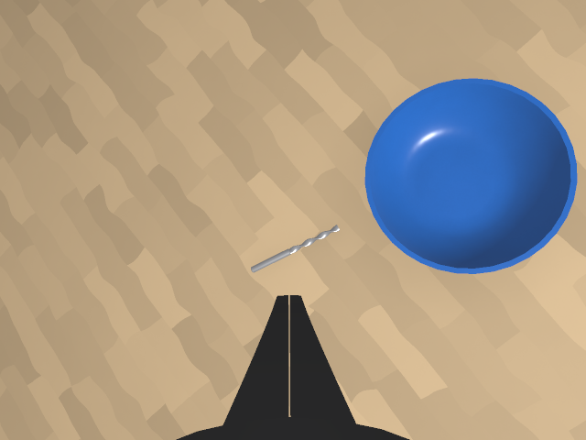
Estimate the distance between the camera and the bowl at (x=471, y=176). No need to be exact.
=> Approximately 22 cm
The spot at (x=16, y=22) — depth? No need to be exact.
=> Approximately 31 cm
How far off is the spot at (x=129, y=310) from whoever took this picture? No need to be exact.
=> Approximately 27 cm
